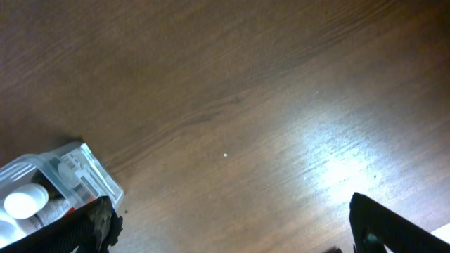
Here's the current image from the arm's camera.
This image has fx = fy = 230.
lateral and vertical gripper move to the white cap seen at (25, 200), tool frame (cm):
left by 19.6 / down by 8.9
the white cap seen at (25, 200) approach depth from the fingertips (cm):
9.9
